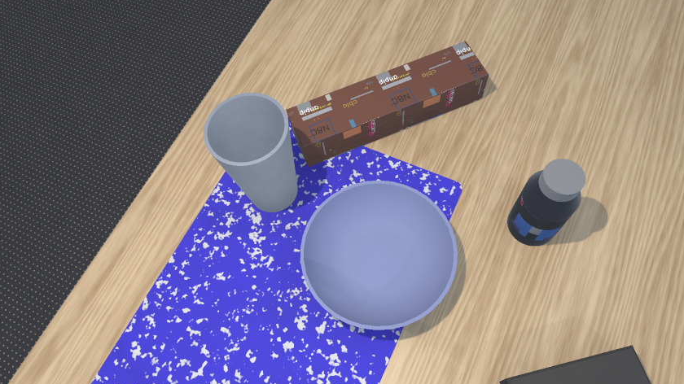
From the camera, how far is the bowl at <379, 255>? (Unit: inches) 18.3 inches from the camera.
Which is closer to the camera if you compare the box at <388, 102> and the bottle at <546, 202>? That would be the bottle.
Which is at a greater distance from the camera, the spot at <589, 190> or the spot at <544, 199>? It would be the spot at <589, 190>.
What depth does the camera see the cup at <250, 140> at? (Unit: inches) 18.3 inches from the camera.
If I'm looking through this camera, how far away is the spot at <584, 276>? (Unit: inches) 17.7 inches, roughly.
